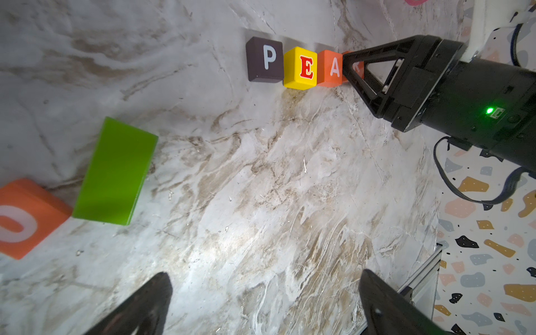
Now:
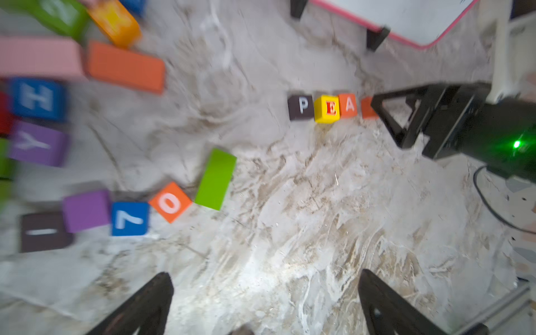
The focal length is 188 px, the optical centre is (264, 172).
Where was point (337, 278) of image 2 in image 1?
[297, 277]
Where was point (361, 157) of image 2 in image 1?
[334, 138]
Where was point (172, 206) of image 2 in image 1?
[19, 228]
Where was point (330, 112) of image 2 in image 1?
[305, 74]
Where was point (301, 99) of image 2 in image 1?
[267, 46]
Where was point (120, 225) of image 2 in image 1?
out of view
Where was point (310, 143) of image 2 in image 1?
[276, 117]
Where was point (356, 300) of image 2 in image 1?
[314, 294]
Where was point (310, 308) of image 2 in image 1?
[265, 315]
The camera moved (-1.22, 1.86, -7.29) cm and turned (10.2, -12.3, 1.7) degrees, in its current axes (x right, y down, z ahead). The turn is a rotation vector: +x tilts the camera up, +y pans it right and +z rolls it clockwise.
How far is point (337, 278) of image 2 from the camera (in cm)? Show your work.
Same point in image 1: (297, 277)
Lens distortion: small, but non-square pixels can throw off triangulation
Depth ~ 27.3 cm
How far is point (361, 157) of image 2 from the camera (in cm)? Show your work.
Same point in image 1: (334, 138)
Lens distortion: small
Corrected for the turn = (334, 138) rotated by (-10.2, 12.3, -1.7) degrees = (382, 167)
Parallax in x = 382 - 361 = 21 px
Pixels from centre = 382 - 264 = 118 px
Depth = (focal length * move right - pixels from centre * move ahead) / parallax = (188 * (-1.22) - 118 * (-7.29)) / 21 = (-229.36 - (-860.22)) / 21 = 630.86 / 21 = 30.0 cm
